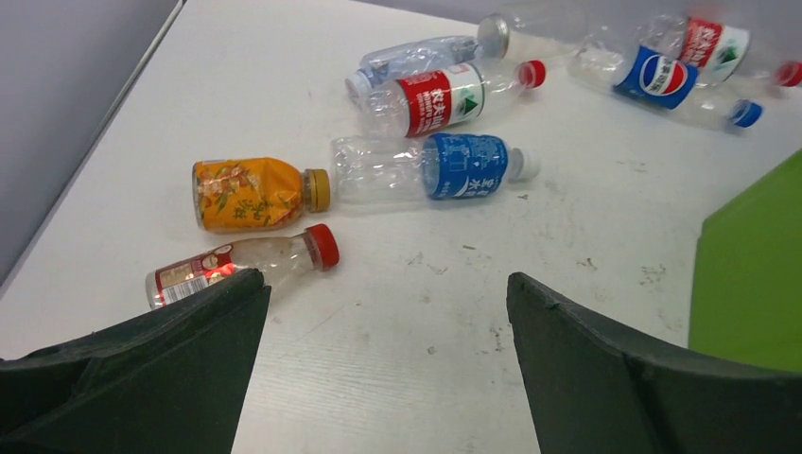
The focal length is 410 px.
lateral gap to the red cap at column 322, row 235	left 6 cm
axial distance tip to the orange bottle at column 254, row 194	17 cm
the orange bottle at column 254, row 194 lateral side	left
the blue-labelled bottle at column 393, row 172 fingertip range	30 cm
depth reading for the red cap at column 322, row 235	36 cm
